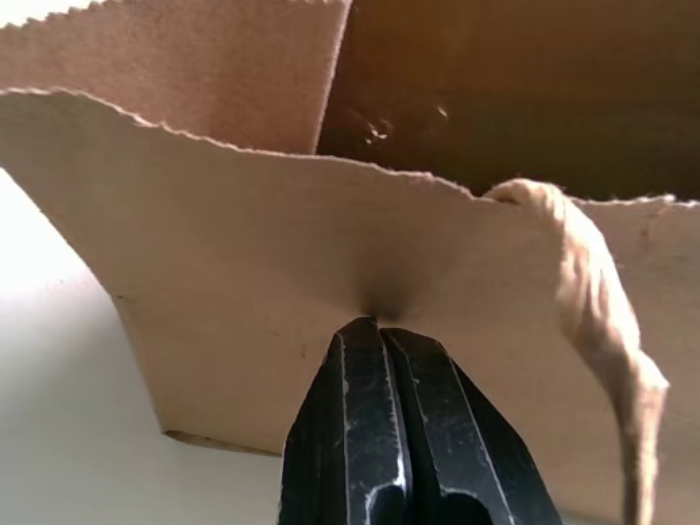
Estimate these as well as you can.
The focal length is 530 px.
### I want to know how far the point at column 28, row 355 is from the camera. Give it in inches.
I'd say 6.7 inches.

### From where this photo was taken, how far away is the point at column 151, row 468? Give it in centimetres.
I'd say 15.1 centimetres.

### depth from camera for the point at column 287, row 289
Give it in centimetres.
9.4 centimetres or so.

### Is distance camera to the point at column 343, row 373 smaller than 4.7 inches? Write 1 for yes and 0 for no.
1

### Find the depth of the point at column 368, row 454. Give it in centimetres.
Around 6.0 centimetres.

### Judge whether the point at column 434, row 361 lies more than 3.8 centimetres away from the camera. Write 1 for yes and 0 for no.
1

